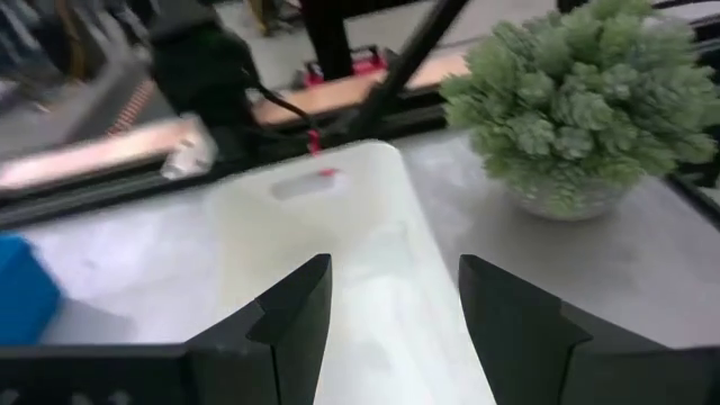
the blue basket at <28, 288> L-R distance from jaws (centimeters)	27 left
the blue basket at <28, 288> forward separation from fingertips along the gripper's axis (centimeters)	14
